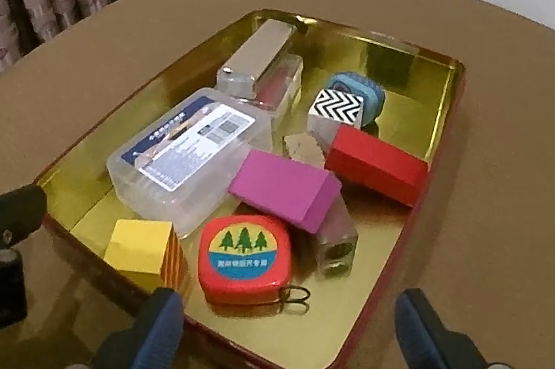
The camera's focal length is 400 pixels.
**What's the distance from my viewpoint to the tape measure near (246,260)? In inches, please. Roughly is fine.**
about 8in

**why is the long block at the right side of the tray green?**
It's not green, it's red

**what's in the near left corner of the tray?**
A yellow block

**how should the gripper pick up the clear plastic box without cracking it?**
Grip the sides gently

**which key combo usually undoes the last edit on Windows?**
Ctrl+Z

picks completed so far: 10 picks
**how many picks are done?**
10 picks

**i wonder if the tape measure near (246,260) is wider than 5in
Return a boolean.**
false

